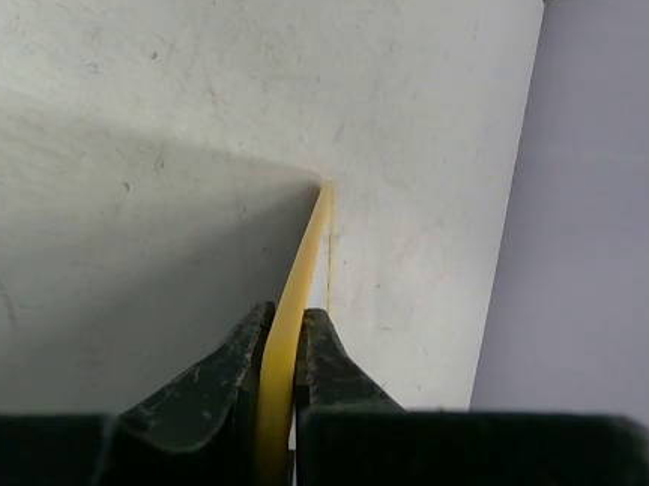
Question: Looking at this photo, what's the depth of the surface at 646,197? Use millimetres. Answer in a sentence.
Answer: It's roughly 799 mm from the lens.

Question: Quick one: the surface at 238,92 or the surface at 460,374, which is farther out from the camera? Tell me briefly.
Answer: The surface at 460,374, I'd say.

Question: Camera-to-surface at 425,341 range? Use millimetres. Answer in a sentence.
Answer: I'd estimate 599 mm.

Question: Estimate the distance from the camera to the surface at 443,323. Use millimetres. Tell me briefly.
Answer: Looks like 650 mm.

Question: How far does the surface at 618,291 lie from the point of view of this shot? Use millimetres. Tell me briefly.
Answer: Roughly 790 mm from the viewpoint.

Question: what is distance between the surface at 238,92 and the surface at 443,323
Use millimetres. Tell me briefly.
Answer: About 429 mm.

